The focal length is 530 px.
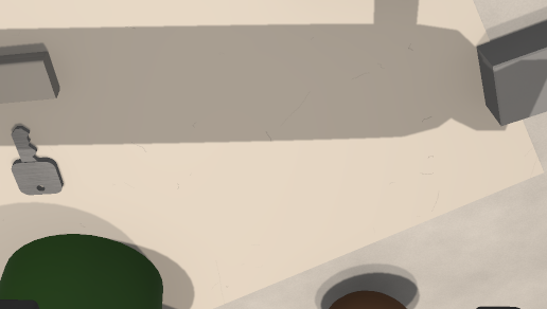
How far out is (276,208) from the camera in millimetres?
270

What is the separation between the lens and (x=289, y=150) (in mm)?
245

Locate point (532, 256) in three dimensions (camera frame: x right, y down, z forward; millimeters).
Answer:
(143, 57, 316)

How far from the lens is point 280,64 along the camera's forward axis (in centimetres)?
21.4

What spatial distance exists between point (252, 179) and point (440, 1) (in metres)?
0.112

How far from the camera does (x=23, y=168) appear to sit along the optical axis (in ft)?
0.758

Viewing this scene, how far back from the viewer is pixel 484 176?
0.269 m

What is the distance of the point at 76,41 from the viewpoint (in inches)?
7.74

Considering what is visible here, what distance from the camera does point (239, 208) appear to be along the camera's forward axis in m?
0.267

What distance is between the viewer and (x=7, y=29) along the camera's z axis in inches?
7.47

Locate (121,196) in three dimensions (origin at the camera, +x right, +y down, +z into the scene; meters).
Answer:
(-0.075, 0.021, 0.253)
